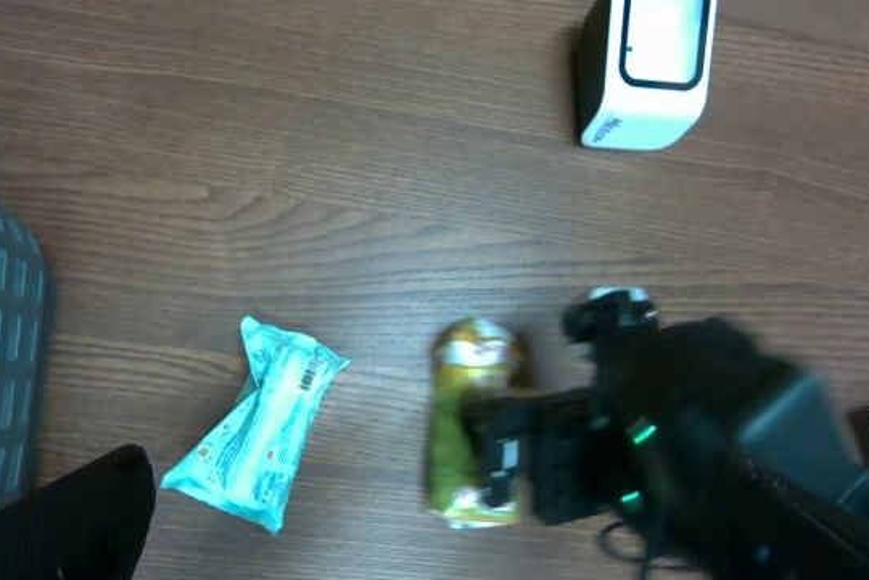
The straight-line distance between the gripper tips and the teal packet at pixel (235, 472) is 0.28 m.
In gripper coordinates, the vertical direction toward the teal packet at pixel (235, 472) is down.
